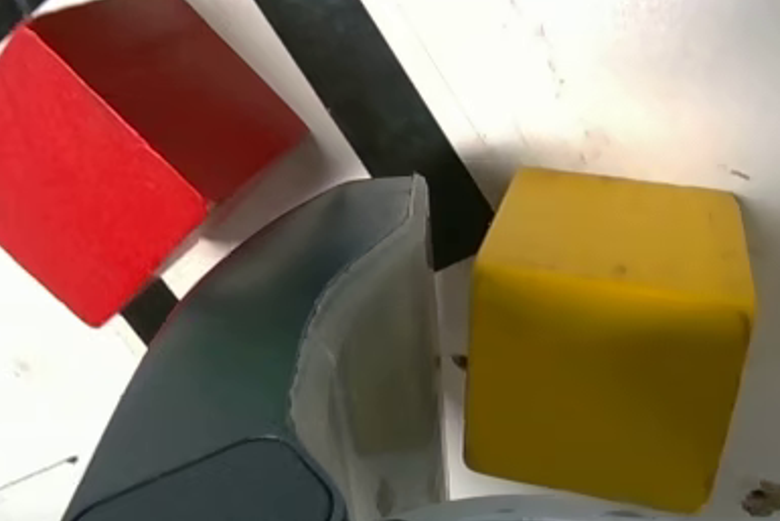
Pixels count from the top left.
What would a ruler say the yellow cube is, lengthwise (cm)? around 5.5 centimeters
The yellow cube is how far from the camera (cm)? around 11.3 centimeters
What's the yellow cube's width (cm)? around 3.9 centimeters
